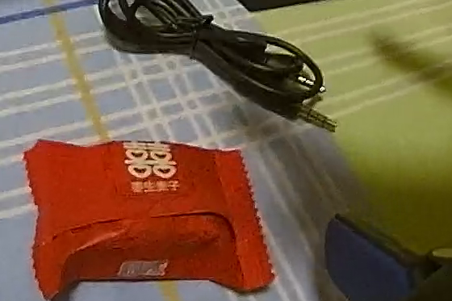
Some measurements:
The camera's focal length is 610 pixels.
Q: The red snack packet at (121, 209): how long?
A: 6.1 cm
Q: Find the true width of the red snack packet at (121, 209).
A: 3.8 cm
